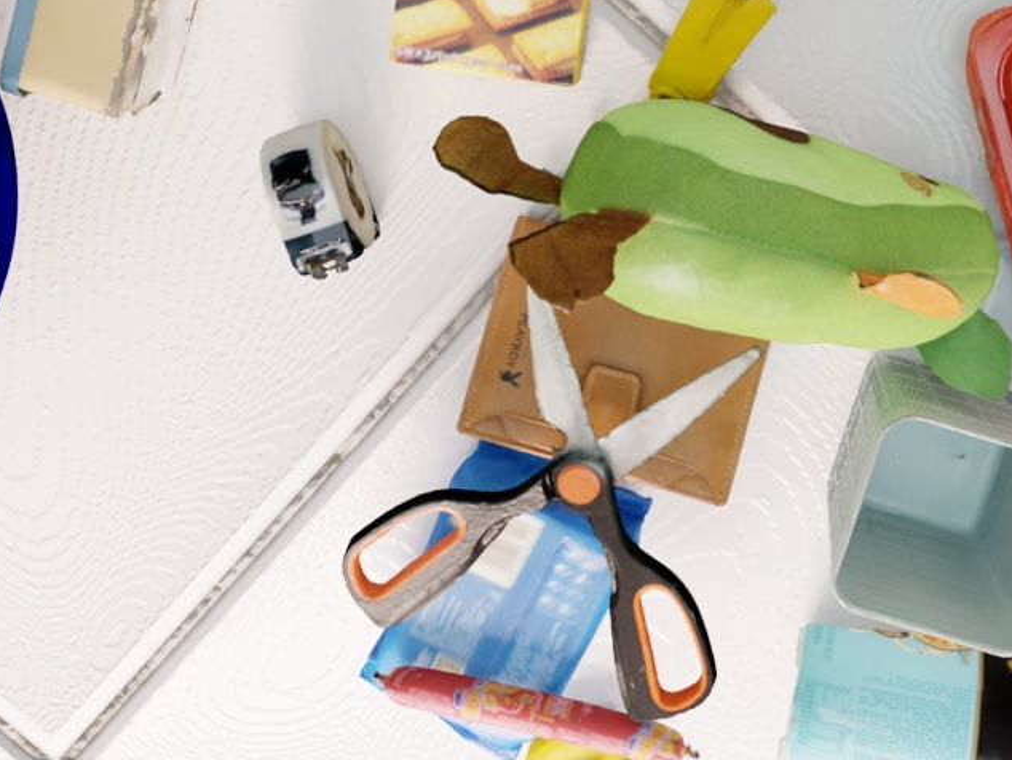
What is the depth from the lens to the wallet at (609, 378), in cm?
68.1
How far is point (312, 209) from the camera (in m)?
0.655
